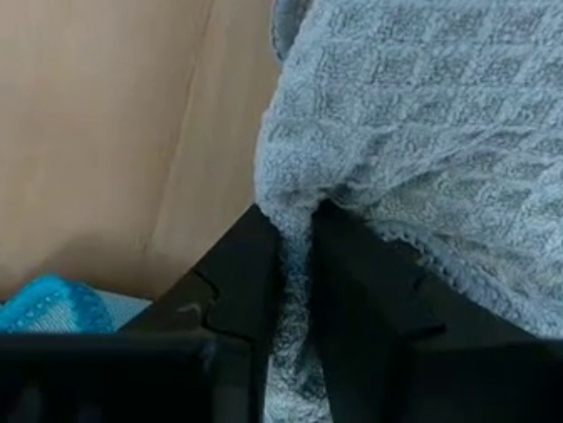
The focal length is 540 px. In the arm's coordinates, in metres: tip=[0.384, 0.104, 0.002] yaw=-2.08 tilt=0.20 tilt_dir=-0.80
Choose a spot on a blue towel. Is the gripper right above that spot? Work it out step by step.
Blue towel: pixel (44, 302)
Going straight down, the gripper lands at: (290, 223)
Error right in the image ≈ -0.048 m
Error up in the image ≈ -0.012 m
Image right, in the arm's axes = (cos(yaw), sin(yaw)) = (cos(-2.08), sin(-2.08)) = (-0.487, -0.873)
Image up, in the arm's axes = (-sin(yaw), cos(yaw)) = (0.873, -0.487)
Move = error right × image right + error up × image up = -0.048 × (-0.487, -0.873) + (-0.012) × (0.873, -0.487) = (0.013, 0.048) m
Target = tip + move = (0.384, 0.104) + (0.013, 0.048) = (0.397, 0.152) m
Length of the move = √(0.013² + 0.048²) = 0.050 m
Lined up (within 0.02 m)? 0.050 ≥ 0.02, so no
